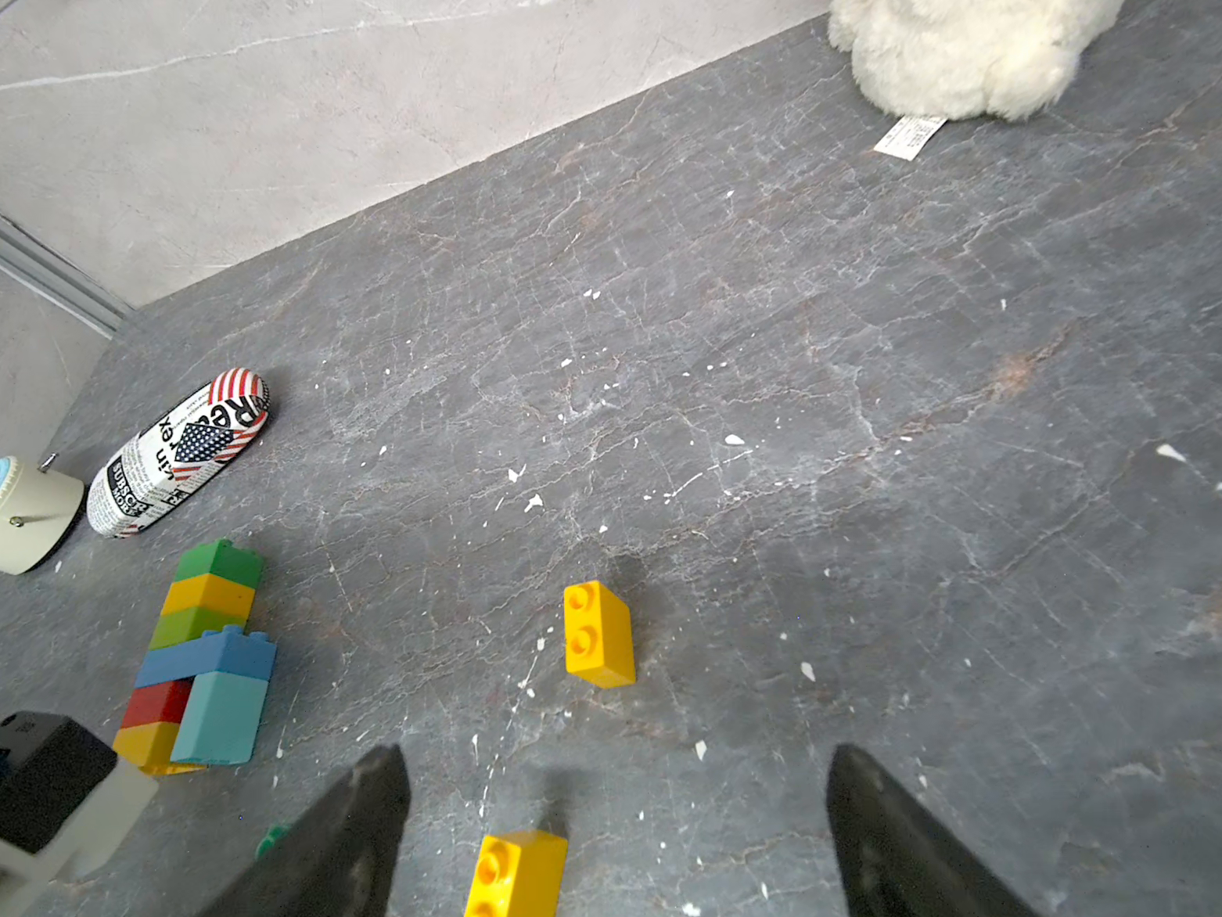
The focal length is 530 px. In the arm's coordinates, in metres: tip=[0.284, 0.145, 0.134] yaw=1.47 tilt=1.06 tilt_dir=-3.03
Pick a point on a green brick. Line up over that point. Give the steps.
Green brick: pixel (221, 559)
Spot straight below the gripper: (743, 796)
Gap right in the image ≈ -0.296 m
Gap up in the image ≈ 0.117 m
Image right, in the arm's axes = (cos(yaw), sin(yaw)) = (cos(1.47), sin(1.47)) = (0.101, 0.995)
Image up, in the arm's axes = (-sin(yaw), cos(yaw)) = (-0.995, 0.101)
Move = gap right × image right + gap up × image up = -0.296 × (0.101, 0.995) + 0.117 × (-0.995, 0.101) = (-0.146, -0.283) m
New position = tip + move = (0.284, 0.145) + (-0.146, -0.283) = (0.138, -0.138) m
Length of the move = √((-0.146)² + (-0.283)²) = 0.318 m
Lined up before moving (within 0.02 m)? 0.318 ≥ 0.02, so no
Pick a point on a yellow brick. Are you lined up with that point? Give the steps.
Yellow brick: pixel (518, 875)
Spot straight below the gripper: (743, 796)
Gap right in the image ≈ -0.072 m
Gap up in the image ≈ -0.021 m
Image right, in the arm's axes = (cos(yaw), sin(yaw)) = (cos(1.47), sin(1.47)) = (0.101, 0.995)
Image up, in the arm's axes = (-sin(yaw), cos(yaw)) = (-0.995, 0.101)
Move = gap right × image right + gap up × image up = -0.072 × (0.101, 0.995) + (-0.021) × (-0.995, 0.101) = (0.014, -0.074) m
New position = tip + move = (0.284, 0.145) + (0.014, -0.074) = (0.298, 0.071) m
Length of the move = √(0.014² + (-0.074)²) = 0.075 m
Lined up (within 0.02 m)? 0.075 ≥ 0.02, so no
